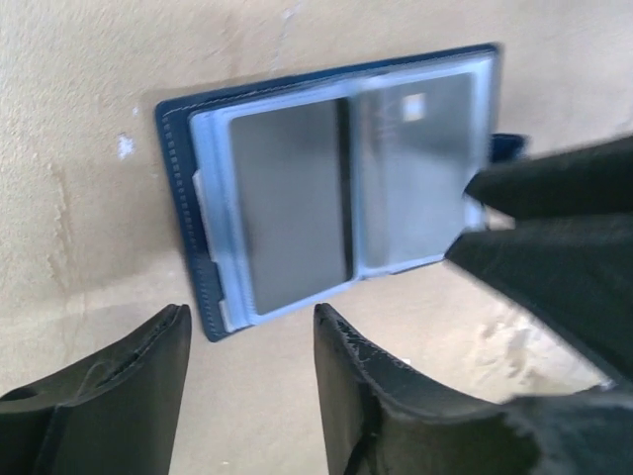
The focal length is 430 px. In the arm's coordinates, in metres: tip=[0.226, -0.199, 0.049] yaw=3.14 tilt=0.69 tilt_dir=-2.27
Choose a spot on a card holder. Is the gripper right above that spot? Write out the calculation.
Card holder: pixel (323, 160)
Spot straight below the gripper: (218, 281)
Offset right in the image ≈ 0.046 m
Offset up in the image ≈ 0.046 m
Image right, in the arm's axes = (cos(yaw), sin(yaw)) = (cos(3.14), sin(3.14)) = (-1.000, 0.002)
Image up, in the arm's axes = (-sin(yaw), cos(yaw)) = (-0.002, -1.000)
Move = offset right * image right + offset up * image up = 0.046 * (-1.000, 0.002) + 0.046 * (-0.002, -1.000) = (-0.046, -0.046) m
New position = tip + move = (0.226, -0.199) + (-0.046, -0.046) = (0.180, -0.245) m
Distance to move = sqrt((-0.046)^2 + (-0.046)^2) = 0.065 m
Lined up (within 0.02 m)? 0.065 >= 0.02, so no
